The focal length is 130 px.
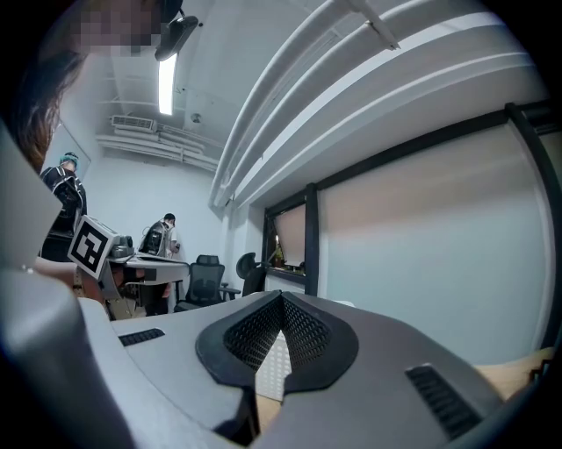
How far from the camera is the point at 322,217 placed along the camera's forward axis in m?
1.18

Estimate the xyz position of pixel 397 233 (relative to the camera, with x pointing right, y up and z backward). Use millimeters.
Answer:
(695, -47, -654)

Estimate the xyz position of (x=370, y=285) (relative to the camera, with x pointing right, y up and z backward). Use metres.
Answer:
(0.578, -0.391, -0.737)

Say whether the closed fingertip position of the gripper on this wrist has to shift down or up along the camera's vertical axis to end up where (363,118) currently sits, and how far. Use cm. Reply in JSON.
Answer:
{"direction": "up", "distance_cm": 66.3}

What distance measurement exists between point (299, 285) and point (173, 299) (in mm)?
1875

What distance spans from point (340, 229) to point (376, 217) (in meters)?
0.29

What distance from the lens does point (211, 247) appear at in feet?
7.88

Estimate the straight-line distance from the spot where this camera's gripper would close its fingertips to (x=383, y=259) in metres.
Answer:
0.89

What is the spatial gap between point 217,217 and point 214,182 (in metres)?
1.09

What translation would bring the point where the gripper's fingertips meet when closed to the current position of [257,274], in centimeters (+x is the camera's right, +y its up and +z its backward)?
(-15.0, -25.8, -71.8)

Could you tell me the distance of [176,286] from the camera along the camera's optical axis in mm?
1231

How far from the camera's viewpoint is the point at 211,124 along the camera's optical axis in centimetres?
192.7

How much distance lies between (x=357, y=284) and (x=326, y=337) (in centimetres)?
96.7

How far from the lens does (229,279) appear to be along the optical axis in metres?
2.13

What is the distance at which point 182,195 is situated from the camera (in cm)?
224.8

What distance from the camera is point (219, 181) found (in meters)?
1.64

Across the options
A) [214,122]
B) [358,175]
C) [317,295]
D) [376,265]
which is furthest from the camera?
[214,122]

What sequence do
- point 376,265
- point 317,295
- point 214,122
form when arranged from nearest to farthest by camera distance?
point 376,265 < point 317,295 < point 214,122

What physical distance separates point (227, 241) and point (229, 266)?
0.43 meters

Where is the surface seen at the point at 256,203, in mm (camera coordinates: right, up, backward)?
(-353, 311, -1835)

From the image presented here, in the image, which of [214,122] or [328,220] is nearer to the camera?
[328,220]

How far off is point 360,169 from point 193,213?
2742 mm

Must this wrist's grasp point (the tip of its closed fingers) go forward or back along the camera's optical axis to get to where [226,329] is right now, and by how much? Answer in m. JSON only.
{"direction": "back", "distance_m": 0.050}

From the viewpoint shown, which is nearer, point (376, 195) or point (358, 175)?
point (376, 195)

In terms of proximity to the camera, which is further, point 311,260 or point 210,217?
point 210,217

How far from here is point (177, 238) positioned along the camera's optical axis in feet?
6.80

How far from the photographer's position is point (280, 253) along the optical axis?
1.99 metres
